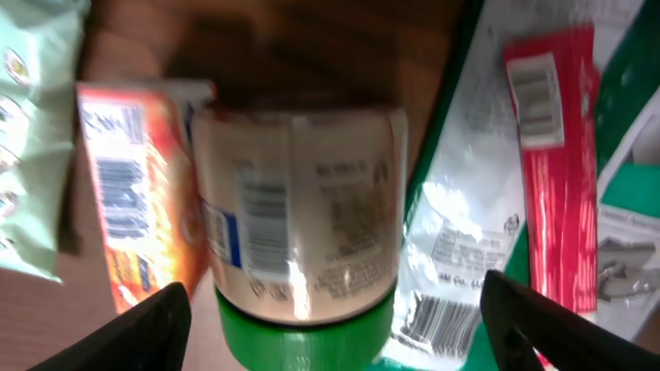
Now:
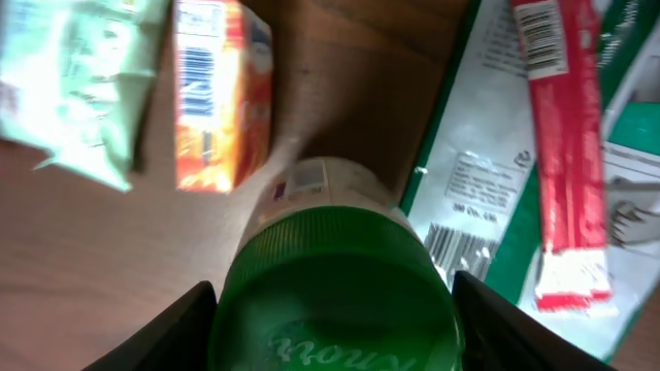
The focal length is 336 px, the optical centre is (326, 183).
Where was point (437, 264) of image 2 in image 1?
[422, 335]
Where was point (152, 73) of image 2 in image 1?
[69, 146]
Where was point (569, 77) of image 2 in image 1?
[566, 148]
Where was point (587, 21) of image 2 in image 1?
[586, 82]
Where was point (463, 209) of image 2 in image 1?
[449, 279]
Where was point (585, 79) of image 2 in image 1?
[582, 150]
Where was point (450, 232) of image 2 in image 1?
[435, 302]
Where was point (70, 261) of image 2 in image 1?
[0, 353]
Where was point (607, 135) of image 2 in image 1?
[601, 196]
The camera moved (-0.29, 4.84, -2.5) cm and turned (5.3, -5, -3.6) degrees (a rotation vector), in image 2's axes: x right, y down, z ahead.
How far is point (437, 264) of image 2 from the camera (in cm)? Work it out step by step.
Same point in image 1: (422, 335)
Lens distortion: small
Corrected for the turn = (422, 335) rotated by (-5.3, 5, 3.6) degrees = (449, 387)
Parallax in y = 387 - 264 = 123 px
Pixels from centre = 387 - 183 = 204 px
Depth = (focal length * move down - pixels from centre * move ahead) / parallax = (336 * 4.84 - 204 * (-2.5)) / 123 = (1626.24 - (-510)) / 123 = 2136.24 / 123 = 17.4 cm
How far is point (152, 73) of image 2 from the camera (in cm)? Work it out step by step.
Same point in image 1: (69, 146)
Lens distortion: small
Corrected for the turn = (69, 146) rotated by (-5.3, 5, 3.6) degrees = (116, 164)
Parallax in y = 164 - 73 = 91 px
Pixels from centre = 164 - 183 = -19 px
Depth = (focal length * move down - pixels from centre * move ahead) / parallax = (336 * 4.84 - (-19) * (-2.5)) / 91 = (1626.24 - 47.5) / 91 = 1578.74 / 91 = 17.3 cm
